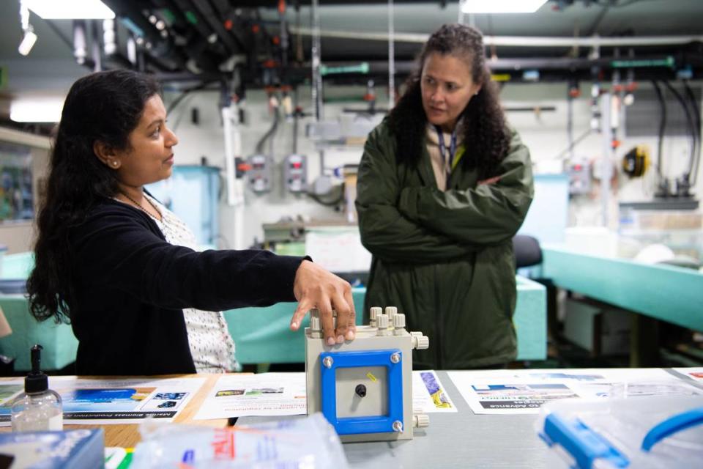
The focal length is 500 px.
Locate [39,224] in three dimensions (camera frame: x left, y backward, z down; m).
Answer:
(0.66, -1.04, -0.02)

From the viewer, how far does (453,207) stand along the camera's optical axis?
4.46 ft

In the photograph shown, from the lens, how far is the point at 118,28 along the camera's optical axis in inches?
177

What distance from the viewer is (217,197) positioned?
529 cm

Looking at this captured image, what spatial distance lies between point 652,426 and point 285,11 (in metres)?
4.45

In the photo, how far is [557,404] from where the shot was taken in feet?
2.22

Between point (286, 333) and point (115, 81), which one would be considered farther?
point (286, 333)

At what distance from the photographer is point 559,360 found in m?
3.60

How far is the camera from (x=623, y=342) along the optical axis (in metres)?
3.56

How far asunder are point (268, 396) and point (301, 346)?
4.09ft

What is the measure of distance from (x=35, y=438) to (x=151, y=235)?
46cm

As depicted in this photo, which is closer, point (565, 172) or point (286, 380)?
point (286, 380)

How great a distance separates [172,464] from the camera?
513 millimetres

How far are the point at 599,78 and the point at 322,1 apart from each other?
269cm

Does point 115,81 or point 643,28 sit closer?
point 115,81

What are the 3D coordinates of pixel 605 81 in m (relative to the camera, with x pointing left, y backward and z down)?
(-2.65, -5.16, -1.59)

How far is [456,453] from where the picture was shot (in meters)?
0.73

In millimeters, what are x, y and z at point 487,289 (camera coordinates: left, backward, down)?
(-382, -1391, 153)

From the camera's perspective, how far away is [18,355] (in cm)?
201

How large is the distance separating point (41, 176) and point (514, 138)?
1286 millimetres

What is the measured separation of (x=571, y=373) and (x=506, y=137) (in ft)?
2.37

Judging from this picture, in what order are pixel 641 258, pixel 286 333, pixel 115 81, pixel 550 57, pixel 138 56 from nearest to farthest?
pixel 115 81, pixel 286 333, pixel 641 258, pixel 138 56, pixel 550 57

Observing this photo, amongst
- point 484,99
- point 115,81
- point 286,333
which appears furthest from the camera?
point 286,333
